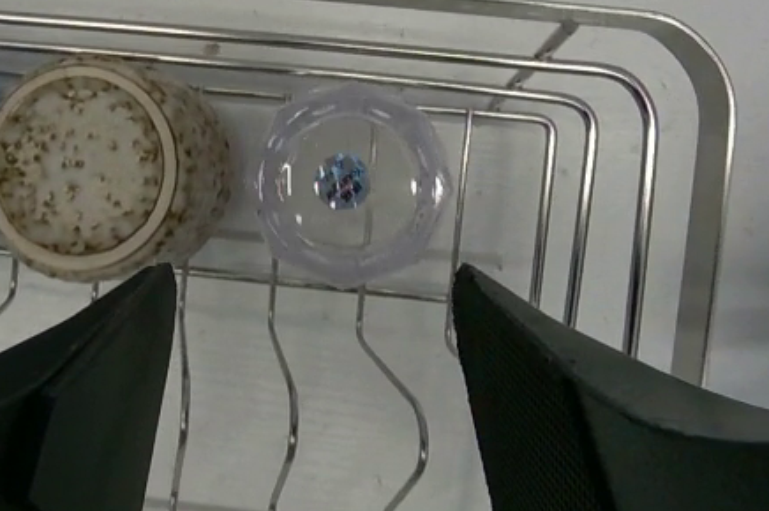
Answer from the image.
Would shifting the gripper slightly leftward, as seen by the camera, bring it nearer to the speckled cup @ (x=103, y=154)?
yes
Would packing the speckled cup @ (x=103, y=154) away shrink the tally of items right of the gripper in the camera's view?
no
